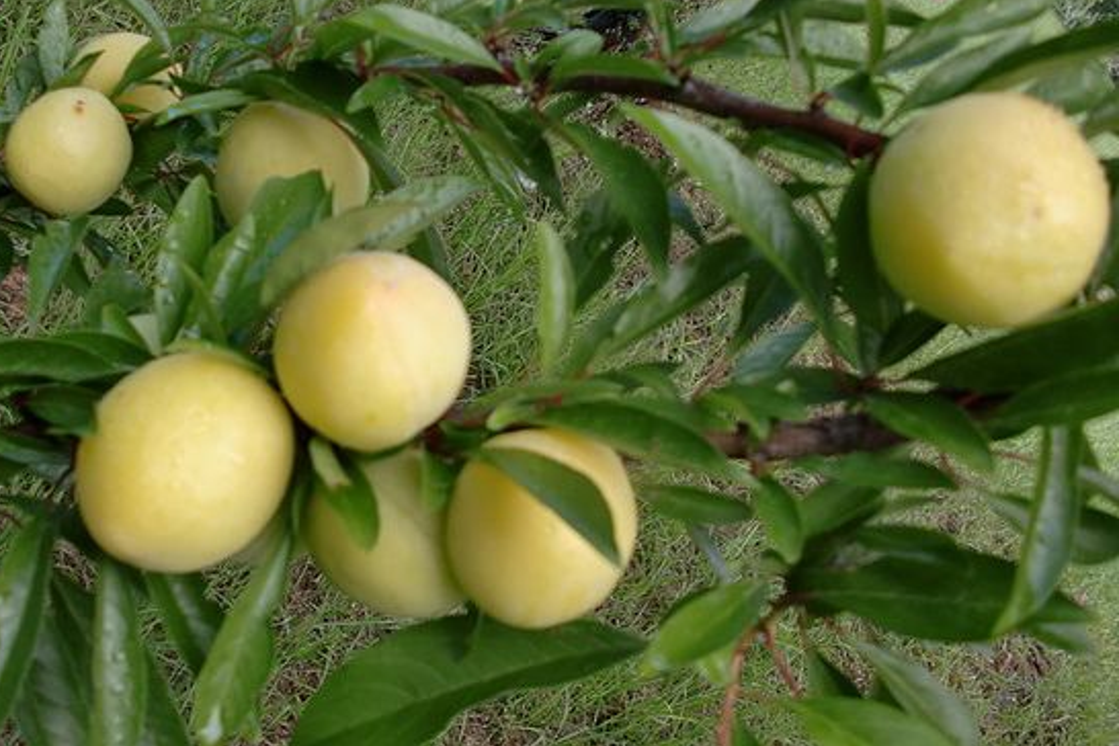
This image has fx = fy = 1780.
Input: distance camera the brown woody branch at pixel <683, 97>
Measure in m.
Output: 0.361 meters
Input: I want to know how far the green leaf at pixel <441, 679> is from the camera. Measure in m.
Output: 0.349 meters
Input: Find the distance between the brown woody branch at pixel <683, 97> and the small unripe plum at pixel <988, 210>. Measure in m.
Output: 0.082 meters
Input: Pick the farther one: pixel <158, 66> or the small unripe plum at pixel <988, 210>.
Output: Pixel <158, 66>
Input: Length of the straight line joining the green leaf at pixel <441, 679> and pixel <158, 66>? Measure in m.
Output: 0.162 meters
